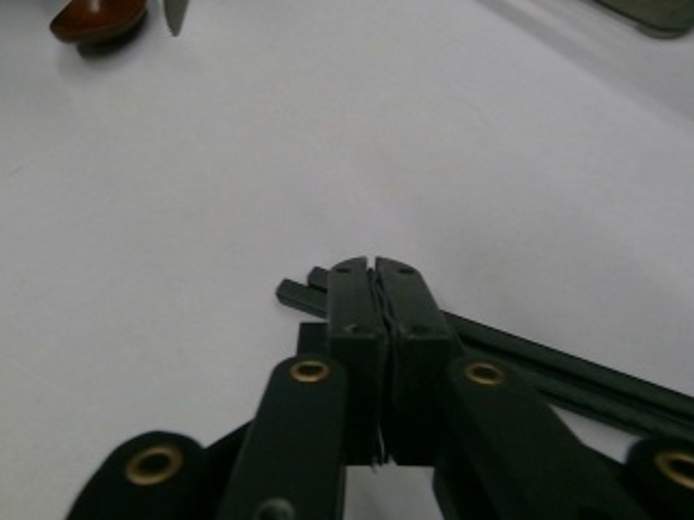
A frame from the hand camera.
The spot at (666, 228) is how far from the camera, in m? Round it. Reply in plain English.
The range from the camera to the spot at (666, 228) is 0.14m.
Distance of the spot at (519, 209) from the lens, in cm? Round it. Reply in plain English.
The spot at (519, 209) appears at a camera distance of 15cm.
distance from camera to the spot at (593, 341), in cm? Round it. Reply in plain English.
The spot at (593, 341) appears at a camera distance of 12cm.
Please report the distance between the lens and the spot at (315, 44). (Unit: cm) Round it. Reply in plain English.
Measured from the camera, the spot at (315, 44) is 20cm away.
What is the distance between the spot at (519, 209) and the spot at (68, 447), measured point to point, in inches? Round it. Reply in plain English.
A straight line from the spot at (519, 209) to the spot at (68, 447) would be 6in long.
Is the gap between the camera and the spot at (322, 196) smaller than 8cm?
No.
